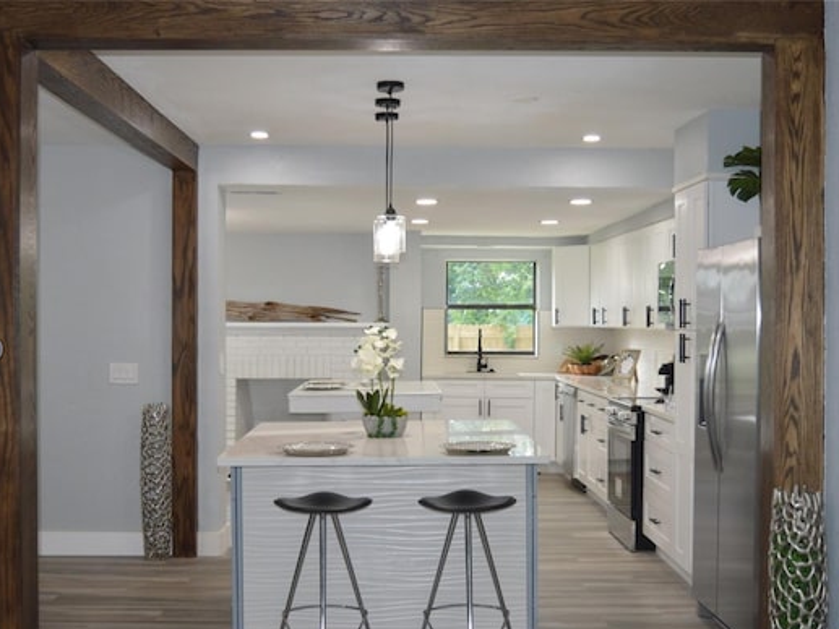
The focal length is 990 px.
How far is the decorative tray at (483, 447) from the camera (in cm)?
408.2
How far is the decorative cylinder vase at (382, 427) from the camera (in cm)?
460.9
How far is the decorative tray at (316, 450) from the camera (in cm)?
407.8
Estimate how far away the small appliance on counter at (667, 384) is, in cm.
669.5
